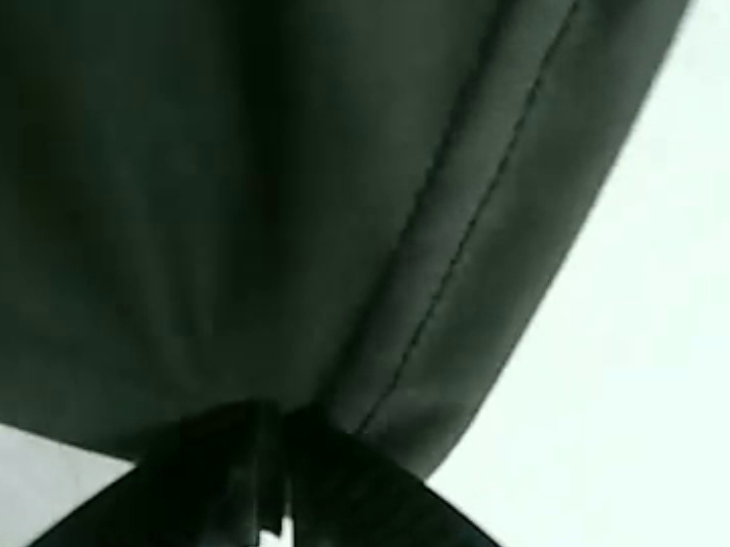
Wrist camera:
**Question:** The point at column 122, row 41 and the point at column 601, row 527: which is further from the camera?
**Answer:** Looks like the point at column 601, row 527.

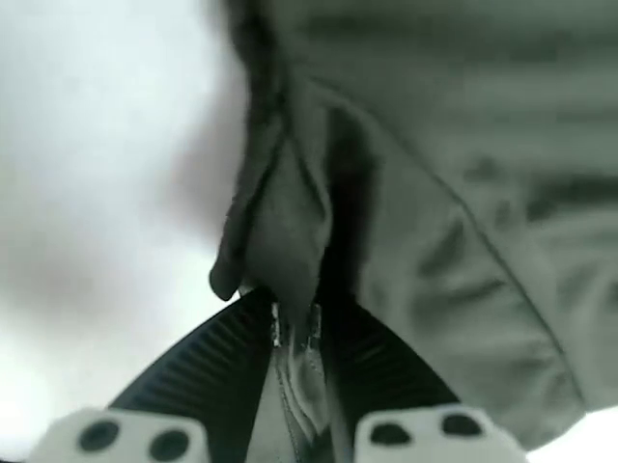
**Question:** The point at column 169, row 359 and the point at column 463, row 160: which is further from the camera?
**Answer:** Looks like the point at column 463, row 160.

